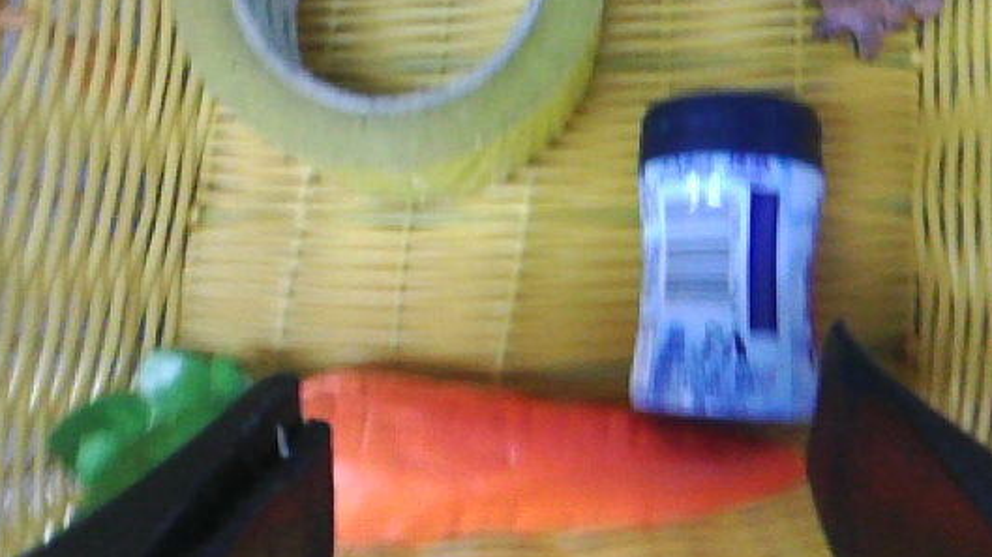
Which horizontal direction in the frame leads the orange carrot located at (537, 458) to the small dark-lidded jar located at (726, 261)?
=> Right
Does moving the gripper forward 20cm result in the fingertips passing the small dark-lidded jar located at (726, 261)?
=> Yes
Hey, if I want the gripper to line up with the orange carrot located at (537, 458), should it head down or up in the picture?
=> Down
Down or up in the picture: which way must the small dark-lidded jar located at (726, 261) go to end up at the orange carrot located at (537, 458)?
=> Down
